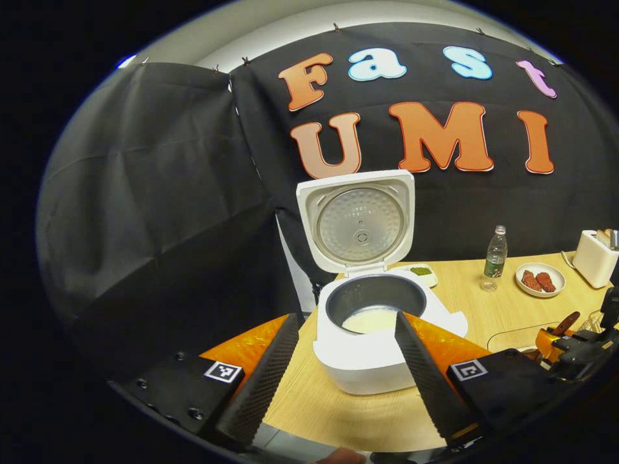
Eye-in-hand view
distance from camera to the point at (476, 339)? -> Close to 299 millimeters.
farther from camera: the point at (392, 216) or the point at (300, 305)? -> Looks like the point at (300, 305).
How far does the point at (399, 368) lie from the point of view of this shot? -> I'd estimate 195 millimeters.
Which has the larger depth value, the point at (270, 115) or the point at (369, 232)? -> The point at (270, 115) is deeper.
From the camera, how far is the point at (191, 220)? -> About 656 millimeters.
